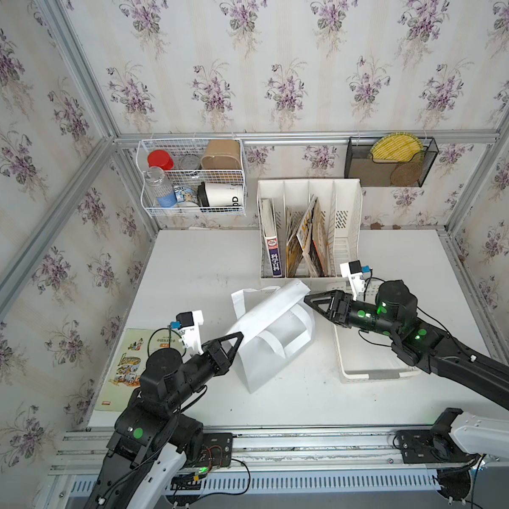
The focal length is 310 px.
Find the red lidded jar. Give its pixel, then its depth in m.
(161, 158), 0.930 m
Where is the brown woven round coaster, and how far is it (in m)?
(402, 174), 0.988 m
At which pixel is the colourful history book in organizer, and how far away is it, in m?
(319, 255), 0.963 m
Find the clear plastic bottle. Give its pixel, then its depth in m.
(160, 190), 0.929 m
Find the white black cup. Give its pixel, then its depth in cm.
(211, 194), 95.1 cm
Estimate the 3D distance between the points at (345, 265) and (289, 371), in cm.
37.8
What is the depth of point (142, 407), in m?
0.554
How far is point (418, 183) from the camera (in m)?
1.042
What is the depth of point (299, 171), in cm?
108.7
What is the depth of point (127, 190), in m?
1.072
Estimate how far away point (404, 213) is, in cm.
123.4
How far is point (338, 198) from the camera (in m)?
1.031
